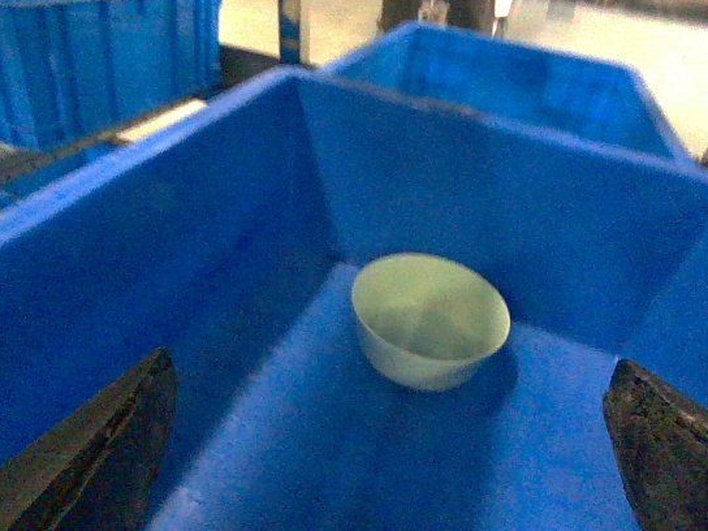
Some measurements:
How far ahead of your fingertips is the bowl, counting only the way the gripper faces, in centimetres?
28.1
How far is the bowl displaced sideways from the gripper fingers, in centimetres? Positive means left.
-6.2
